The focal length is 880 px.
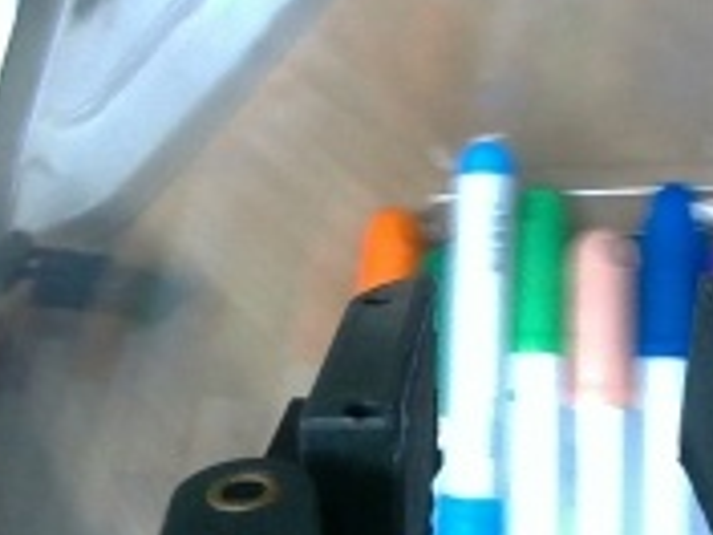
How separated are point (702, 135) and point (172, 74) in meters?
0.181

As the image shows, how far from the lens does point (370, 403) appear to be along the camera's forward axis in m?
0.079

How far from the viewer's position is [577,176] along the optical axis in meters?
0.250

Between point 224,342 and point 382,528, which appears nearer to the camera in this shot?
point 382,528

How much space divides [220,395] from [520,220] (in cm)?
10.7

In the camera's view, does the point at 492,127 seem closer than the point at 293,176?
Yes

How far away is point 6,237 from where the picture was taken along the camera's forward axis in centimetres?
14.8

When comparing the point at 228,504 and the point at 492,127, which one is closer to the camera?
the point at 228,504

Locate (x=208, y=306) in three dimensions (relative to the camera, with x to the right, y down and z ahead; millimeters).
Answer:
(-45, 12, 284)

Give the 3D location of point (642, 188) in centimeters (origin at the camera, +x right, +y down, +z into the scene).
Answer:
(8.1, -2.2, 24.1)

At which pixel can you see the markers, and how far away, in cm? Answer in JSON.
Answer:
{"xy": [597, 496], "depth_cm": 19.9}

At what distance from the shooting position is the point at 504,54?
0.892 ft

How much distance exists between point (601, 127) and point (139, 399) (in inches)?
6.43

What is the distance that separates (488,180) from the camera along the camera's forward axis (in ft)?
0.733

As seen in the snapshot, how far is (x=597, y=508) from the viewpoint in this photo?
7.82 inches

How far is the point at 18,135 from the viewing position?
0.154 meters

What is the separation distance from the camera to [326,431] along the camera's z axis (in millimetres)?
76

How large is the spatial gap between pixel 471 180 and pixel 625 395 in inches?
2.61
